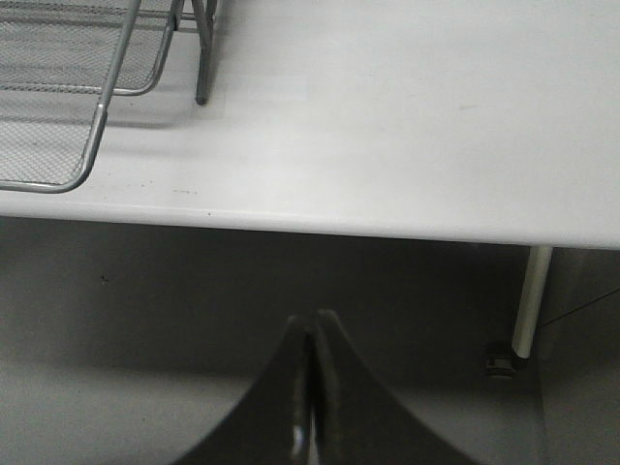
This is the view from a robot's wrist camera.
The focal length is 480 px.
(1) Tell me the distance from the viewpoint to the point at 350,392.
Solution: Approx. 7.7 cm
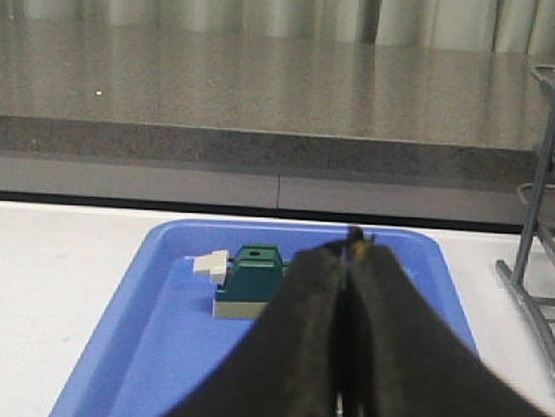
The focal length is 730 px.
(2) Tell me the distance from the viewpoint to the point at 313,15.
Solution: Approx. 130.1 cm
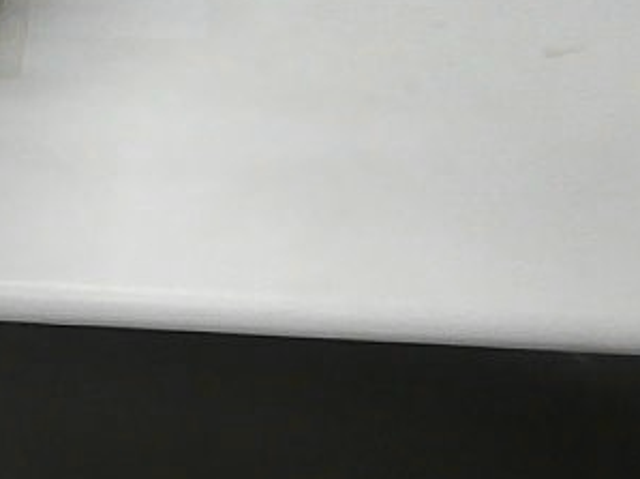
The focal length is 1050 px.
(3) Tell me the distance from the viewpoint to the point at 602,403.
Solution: Approx. 115.5 cm
